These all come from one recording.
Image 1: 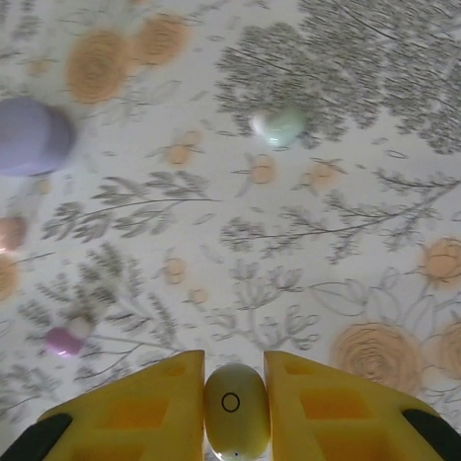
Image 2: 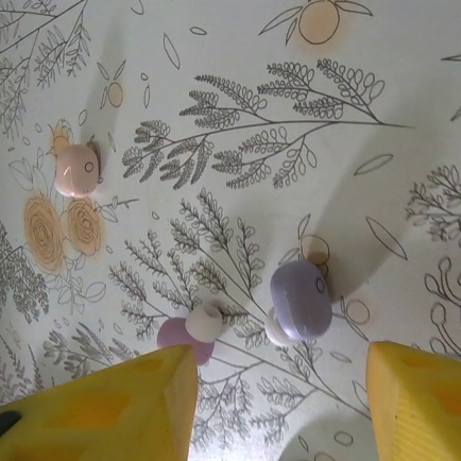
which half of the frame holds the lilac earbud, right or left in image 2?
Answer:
right
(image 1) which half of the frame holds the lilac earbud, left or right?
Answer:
left
